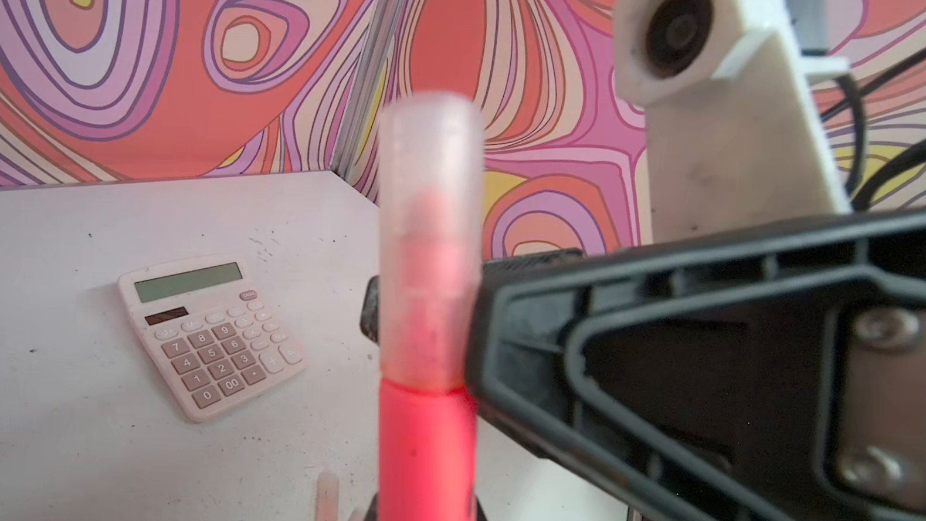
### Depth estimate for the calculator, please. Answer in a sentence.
The calculator is at a depth of 14.1 inches.

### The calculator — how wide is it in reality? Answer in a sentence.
From the image, the width of the calculator is estimated at 4.7 inches.

